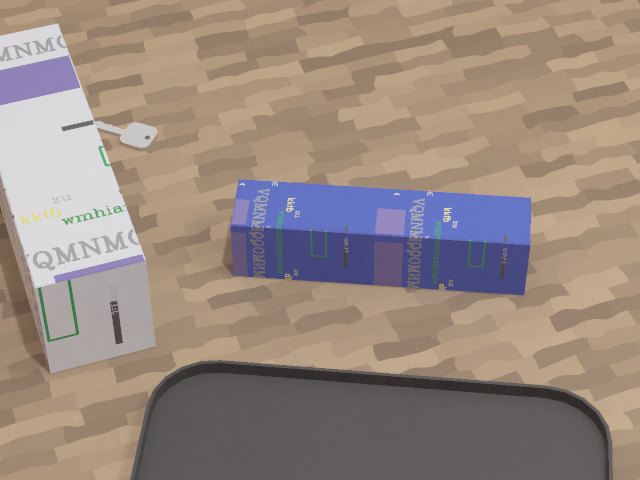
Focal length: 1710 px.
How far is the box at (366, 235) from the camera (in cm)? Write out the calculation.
Physical size: about 17.7 cm
Endpoints: (230, 226), (529, 246)
Size in pixels = sqrt((529 - 230)^2 + (246 - 226)^2) = 300 px
Depth = focal length * physical size / size in pixels = 1710 * 17.7 / 300 = 100.9 cm
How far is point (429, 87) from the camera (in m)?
1.165
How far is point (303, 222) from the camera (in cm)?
101.3
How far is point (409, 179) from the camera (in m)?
1.103
